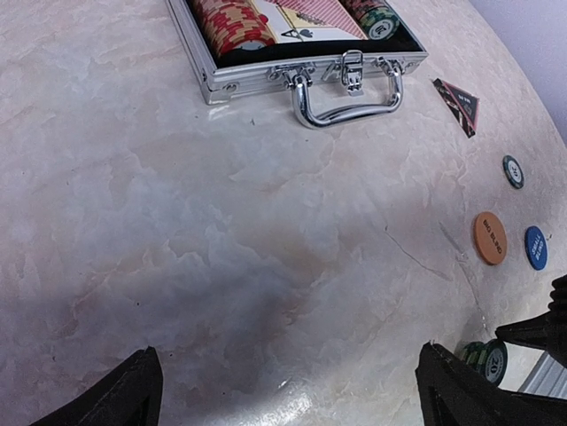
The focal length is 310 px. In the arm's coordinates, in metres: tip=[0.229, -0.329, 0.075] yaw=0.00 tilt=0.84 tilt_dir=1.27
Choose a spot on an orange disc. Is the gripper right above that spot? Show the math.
Orange disc: pixel (491, 241)
Going straight down, the gripper lands at: (247, 350)
Offset right in the picture ≈ 0.211 m
Offset up in the picture ≈ 0.066 m
Picture right, in the arm's axes = (cos(yaw), sin(yaw)) = (cos(0.00), sin(0.00)) = (1.000, 0.000)
Picture up, in the arm's axes = (-sin(yaw), cos(yaw)) = (0.000, 1.000)
Move = offset right × picture right + offset up × picture up = 0.211 × (1.000, 0.000) + 0.066 × (0.000, 1.000) = (0.211, 0.066) m
Goal = tip + move = (0.229, -0.329) + (0.211, 0.066) = (0.440, -0.263) m
Distance to move = √(0.211² + 0.066²) = 0.221 m
Lined up (within 0.02 m)? 0.221 ≥ 0.02, so no
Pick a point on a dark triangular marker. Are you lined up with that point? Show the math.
Dark triangular marker: pixel (462, 102)
Going straight down, the gripper lands at: (247, 350)
Offset right in the picture ≈ 0.218 m
Offset up in the picture ≈ 0.215 m
Picture right, in the arm's axes = (cos(yaw), sin(yaw)) = (cos(0.00), sin(0.00)) = (1.000, 0.000)
Picture up, in the arm's axes = (-sin(yaw), cos(yaw)) = (0.000, 1.000)
Move = offset right × picture right + offset up × picture up = 0.218 × (1.000, 0.000) + 0.215 × (0.000, 1.000) = (0.218, 0.215) m
Goal = tip + move = (0.229, -0.329) + (0.218, 0.215) = (0.447, -0.114) m
Distance to move = √(0.218² + 0.215²) = 0.306 m
Lined up (within 0.02 m)? 0.306 ≥ 0.02, so no
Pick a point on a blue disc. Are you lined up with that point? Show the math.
Blue disc: pixel (536, 246)
Going straight down, the gripper lands at: (247, 350)
Offset right in the picture ≈ 0.305 m
Offset up in the picture ≈ 0.063 m
Picture right, in the arm's axes = (cos(yaw), sin(yaw)) = (cos(0.00), sin(0.00)) = (1.000, 0.000)
Picture up, in the arm's axes = (-sin(yaw), cos(yaw)) = (0.000, 1.000)
Move = offset right × picture right + offset up × picture up = 0.305 × (1.000, 0.000) + 0.063 × (0.000, 1.000) = (0.305, 0.063) m
Goal = tip + move = (0.229, -0.329) + (0.305, 0.063) = (0.534, -0.266) m
Distance to move = √(0.305² + 0.063²) = 0.311 m
Lined up (within 0.02 m)? 0.311 ≥ 0.02, so no
